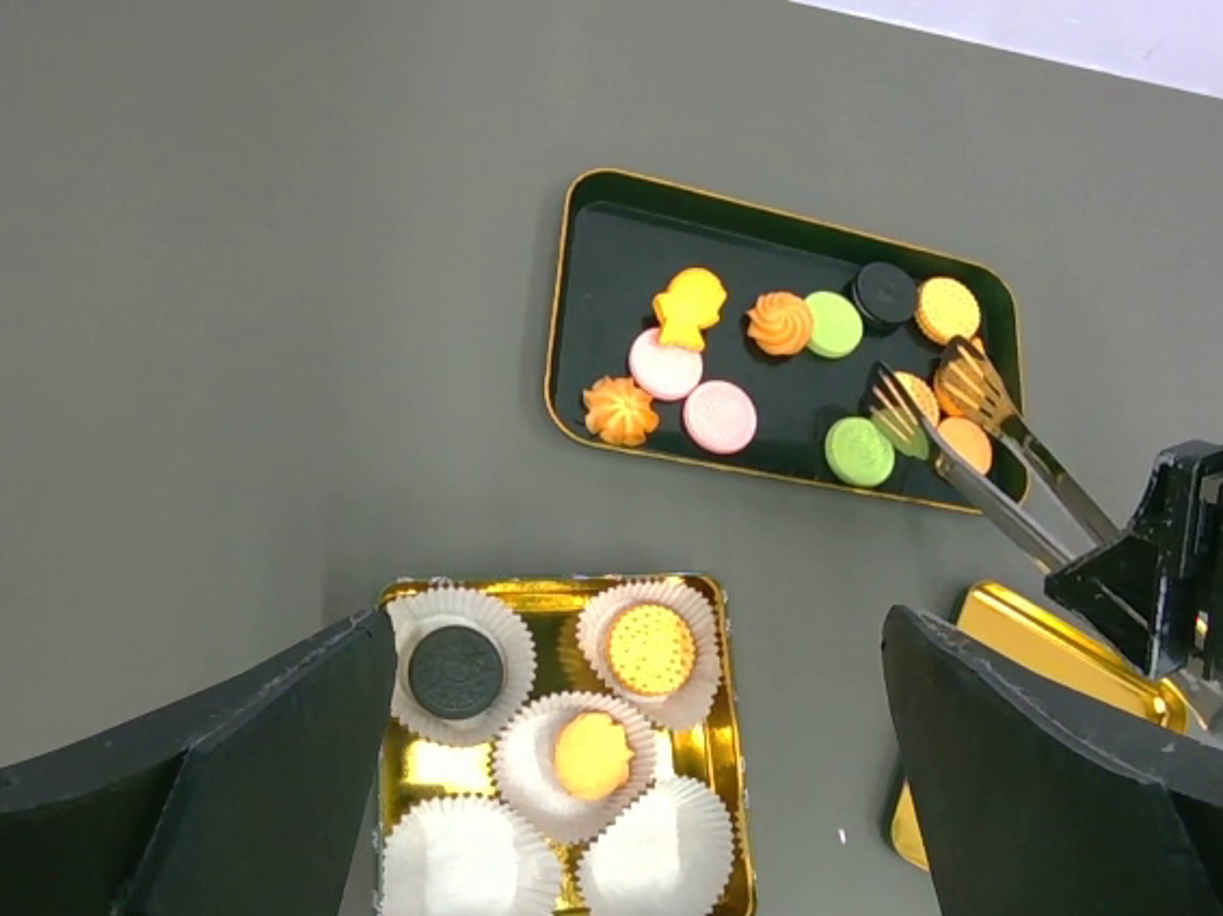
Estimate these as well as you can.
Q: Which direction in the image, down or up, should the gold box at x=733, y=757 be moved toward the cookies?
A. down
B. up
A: B
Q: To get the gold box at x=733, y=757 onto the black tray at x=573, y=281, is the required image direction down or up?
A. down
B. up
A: B
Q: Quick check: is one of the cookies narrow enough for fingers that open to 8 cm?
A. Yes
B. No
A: A
